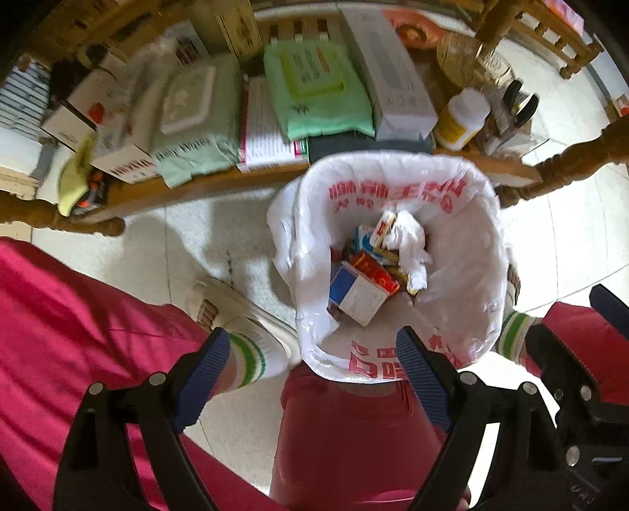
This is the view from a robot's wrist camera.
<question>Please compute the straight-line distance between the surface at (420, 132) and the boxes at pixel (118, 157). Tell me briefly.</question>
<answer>Looks like 0.358 metres.</answer>
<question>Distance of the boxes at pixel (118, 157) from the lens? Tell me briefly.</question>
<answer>About 0.200 metres.</answer>
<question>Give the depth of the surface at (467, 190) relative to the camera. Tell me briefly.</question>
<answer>I'd estimate 0.226 metres.</answer>
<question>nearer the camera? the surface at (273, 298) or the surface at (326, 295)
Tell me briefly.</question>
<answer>The surface at (326, 295), it seems.</answer>
